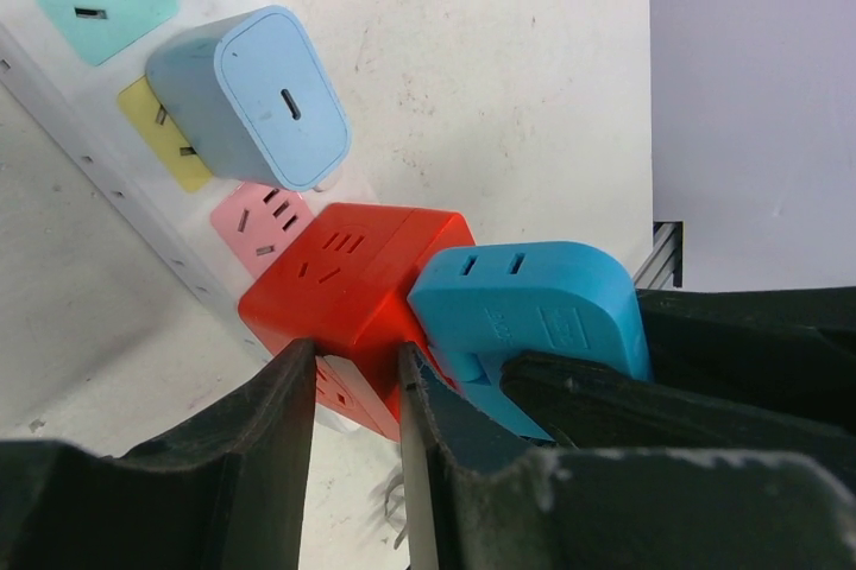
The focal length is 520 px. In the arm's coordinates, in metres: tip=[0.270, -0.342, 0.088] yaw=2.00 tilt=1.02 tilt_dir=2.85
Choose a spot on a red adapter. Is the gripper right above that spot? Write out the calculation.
Red adapter: at (328, 296)
Where the gripper would land: (355, 349)
Offset right in the picture ≈ 0.000 m
Offset up in the picture ≈ 0.014 m
Picture right, in the arm's axes = (cos(yaw), sin(yaw)) = (cos(2.00), sin(2.00)) = (-0.416, 0.909)
Picture up, in the arm's axes = (-sin(yaw), cos(yaw)) = (-0.909, -0.416)
Move = offset right · picture right + offset up · picture up = 0.000 · (-0.416, 0.909) + 0.014 · (-0.909, -0.416) = (-0.013, -0.006) m
Target = tip + move = (0.270, -0.342) + (-0.013, -0.006) = (0.257, -0.348) m
Length of the move = √((-0.013)² + (-0.006)²) = 0.014 m
Lined up (within 0.02 m)? 0.014 < 0.02, so yes
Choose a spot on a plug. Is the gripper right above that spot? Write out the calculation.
Plug: at (237, 76)
Where the gripper would land: (355, 349)
Offset right in the picture ≈ -0.031 m
Offset up in the picture ≈ 0.071 m
Picture right, in the arm's axes = (cos(yaw), sin(yaw)) = (cos(2.00), sin(2.00)) = (-0.416, 0.909)
Picture up, in the arm's axes = (-sin(yaw), cos(yaw)) = (-0.909, -0.416)
Move = offset right · picture right + offset up · picture up = -0.031 · (-0.416, 0.909) + 0.071 · (-0.909, -0.416) = (-0.052, -0.058) m
Target = tip + move = (0.270, -0.342) + (-0.052, -0.058) = (0.218, -0.400) m
Length of the move = √((-0.052)² + (-0.058)²) = 0.078 m
Lined up (within 0.02 m)? 0.078 ≥ 0.02, so no
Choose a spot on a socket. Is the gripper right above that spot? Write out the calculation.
Socket: at (143, 109)
Where the gripper would land: (355, 349)
Offset right in the picture ≈ -0.035 m
Offset up in the picture ≈ 0.068 m
Picture right, in the arm's axes = (cos(yaw), sin(yaw)) = (cos(2.00), sin(2.00)) = (-0.416, 0.909)
Picture up, in the arm's axes = (-sin(yaw), cos(yaw)) = (-0.909, -0.416)
Move = offset right · picture right + offset up · picture up = -0.035 · (-0.416, 0.909) + 0.068 · (-0.909, -0.416) = (-0.047, -0.060) m
Target = tip + move = (0.270, -0.342) + (-0.047, -0.060) = (0.223, -0.402) m
Length of the move = √((-0.047)² + (-0.060)²) = 0.076 m
Lined up (within 0.02 m)? 0.076 ≥ 0.02, so no
